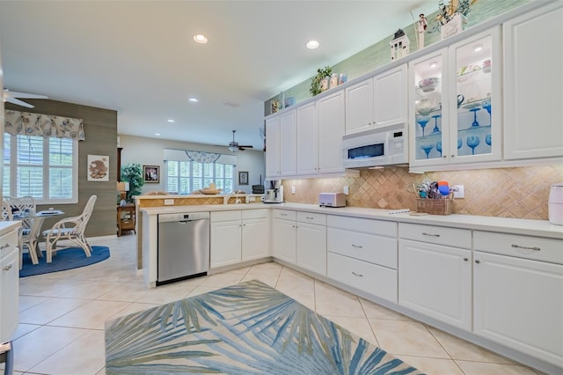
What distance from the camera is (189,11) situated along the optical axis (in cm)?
256

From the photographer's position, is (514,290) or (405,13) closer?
(514,290)

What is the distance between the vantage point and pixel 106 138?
19.2 ft

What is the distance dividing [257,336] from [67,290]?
254 cm

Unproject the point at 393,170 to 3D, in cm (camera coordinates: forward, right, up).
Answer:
(296, 133, 20)

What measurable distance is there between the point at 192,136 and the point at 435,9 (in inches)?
307

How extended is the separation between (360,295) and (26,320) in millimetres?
3198

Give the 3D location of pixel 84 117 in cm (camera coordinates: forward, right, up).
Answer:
(557, -442, 156)

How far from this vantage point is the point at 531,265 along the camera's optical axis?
1.59m

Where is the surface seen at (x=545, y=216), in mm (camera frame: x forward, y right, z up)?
(1908, 2025, -219)

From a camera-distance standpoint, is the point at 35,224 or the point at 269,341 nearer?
the point at 269,341

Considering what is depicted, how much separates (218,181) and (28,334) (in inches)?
342

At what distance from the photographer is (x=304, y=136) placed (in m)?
3.74

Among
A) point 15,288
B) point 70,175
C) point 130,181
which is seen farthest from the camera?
point 130,181

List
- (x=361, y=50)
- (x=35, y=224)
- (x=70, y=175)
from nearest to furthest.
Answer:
(x=361, y=50)
(x=35, y=224)
(x=70, y=175)

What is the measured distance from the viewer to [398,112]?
102 inches

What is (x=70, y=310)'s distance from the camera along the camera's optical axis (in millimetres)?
2463

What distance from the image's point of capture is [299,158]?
12.6ft

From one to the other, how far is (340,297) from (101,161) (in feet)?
19.7

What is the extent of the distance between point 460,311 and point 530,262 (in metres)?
0.59

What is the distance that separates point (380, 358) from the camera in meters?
1.75

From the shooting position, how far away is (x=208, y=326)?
7.07 ft
